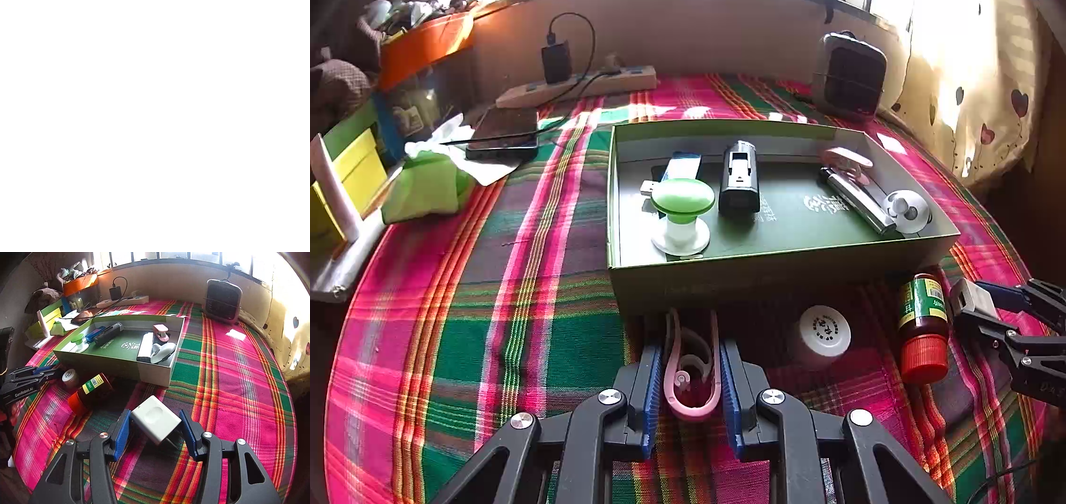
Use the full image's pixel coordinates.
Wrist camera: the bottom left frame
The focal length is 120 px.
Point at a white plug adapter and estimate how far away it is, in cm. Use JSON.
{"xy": [155, 420], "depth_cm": 10.5}
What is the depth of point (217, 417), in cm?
12.1
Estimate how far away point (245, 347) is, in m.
0.209
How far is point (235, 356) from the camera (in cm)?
18.9
